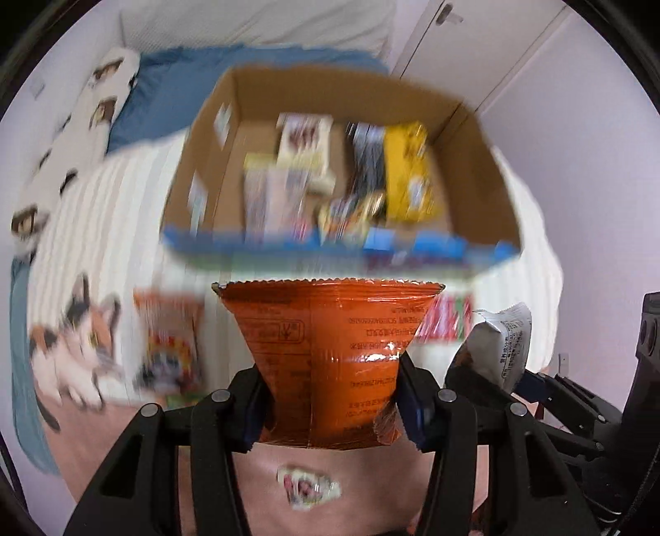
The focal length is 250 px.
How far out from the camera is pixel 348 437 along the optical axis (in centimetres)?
8.4

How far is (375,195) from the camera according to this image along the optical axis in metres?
0.29

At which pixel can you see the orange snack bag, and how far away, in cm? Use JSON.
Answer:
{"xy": [330, 351], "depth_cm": 7.9}

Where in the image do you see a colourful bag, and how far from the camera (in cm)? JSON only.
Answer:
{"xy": [171, 342], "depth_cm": 23.7}

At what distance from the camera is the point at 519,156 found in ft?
4.55

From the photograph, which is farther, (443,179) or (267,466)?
(443,179)

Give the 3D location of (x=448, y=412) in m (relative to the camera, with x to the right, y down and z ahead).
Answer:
(0.036, 0.040, 0.064)

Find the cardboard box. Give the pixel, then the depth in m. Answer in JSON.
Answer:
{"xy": [289, 95], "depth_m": 0.291}

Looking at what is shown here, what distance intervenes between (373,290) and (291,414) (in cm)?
5.3

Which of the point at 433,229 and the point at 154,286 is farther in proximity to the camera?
the point at 433,229

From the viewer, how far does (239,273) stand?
0.28 m

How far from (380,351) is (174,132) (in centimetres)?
103.2

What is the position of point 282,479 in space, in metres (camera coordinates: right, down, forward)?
(-0.059, 0.241, 0.231)

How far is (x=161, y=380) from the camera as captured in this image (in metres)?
0.22

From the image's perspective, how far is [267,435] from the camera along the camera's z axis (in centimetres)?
8.5

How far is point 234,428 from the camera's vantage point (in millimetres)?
63

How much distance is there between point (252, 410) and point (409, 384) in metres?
0.06

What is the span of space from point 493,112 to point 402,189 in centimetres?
219.9

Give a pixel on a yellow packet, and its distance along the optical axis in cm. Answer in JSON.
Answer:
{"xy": [408, 173], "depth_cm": 30.0}

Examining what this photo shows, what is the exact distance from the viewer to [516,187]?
378 millimetres

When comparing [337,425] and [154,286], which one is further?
[154,286]
